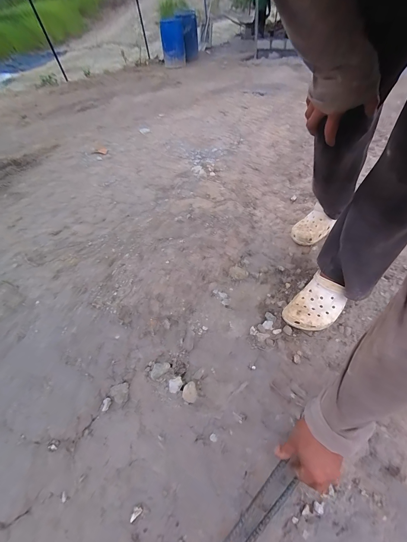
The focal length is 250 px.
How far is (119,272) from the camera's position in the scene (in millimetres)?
799

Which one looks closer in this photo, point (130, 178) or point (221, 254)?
point (221, 254)

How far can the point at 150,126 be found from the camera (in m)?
1.570

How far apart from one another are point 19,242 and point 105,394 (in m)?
0.635

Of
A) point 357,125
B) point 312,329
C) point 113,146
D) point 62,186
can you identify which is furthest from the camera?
point 113,146

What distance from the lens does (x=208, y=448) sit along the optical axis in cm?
49.8

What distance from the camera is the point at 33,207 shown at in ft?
3.276

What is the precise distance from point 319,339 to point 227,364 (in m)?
0.242

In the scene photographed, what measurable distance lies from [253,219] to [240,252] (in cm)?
20.3

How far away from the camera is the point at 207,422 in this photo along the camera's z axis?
53.8 centimetres

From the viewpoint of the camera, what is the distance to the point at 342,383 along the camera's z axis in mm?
355

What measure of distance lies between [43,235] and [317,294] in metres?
0.933

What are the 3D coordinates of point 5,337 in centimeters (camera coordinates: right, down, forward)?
(-50.0, 16.7, 63.6)

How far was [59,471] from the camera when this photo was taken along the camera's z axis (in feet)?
1.603

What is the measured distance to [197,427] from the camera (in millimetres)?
533

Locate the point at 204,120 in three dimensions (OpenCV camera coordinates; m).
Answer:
(0.005, -1.053, 1.763)

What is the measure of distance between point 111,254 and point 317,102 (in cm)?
69.2

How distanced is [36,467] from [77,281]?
1.476 feet

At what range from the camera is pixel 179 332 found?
70.1 centimetres

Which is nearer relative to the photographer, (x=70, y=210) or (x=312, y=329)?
(x=312, y=329)

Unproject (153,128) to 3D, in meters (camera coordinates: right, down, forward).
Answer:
(-0.309, -0.881, 1.559)

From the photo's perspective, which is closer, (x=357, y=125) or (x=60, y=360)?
(x=357, y=125)

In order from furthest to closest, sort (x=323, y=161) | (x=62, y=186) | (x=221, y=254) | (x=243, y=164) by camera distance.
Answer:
(x=243, y=164) → (x=62, y=186) → (x=221, y=254) → (x=323, y=161)
